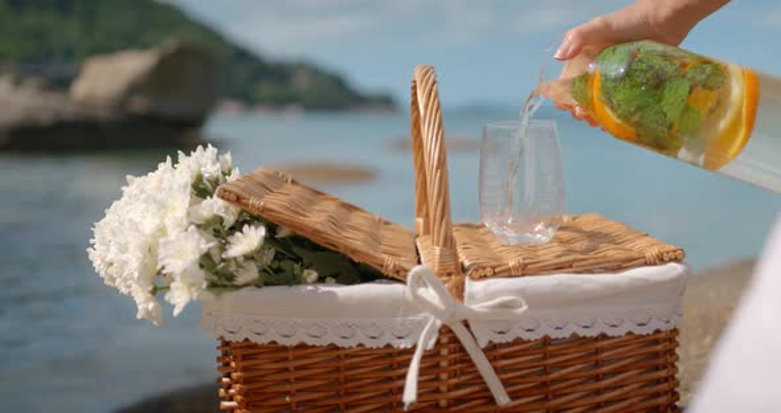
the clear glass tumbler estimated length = 111 mm
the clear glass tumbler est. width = 77 mm
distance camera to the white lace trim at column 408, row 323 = 1109 mm
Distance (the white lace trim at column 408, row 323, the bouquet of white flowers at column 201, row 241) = 185 mm
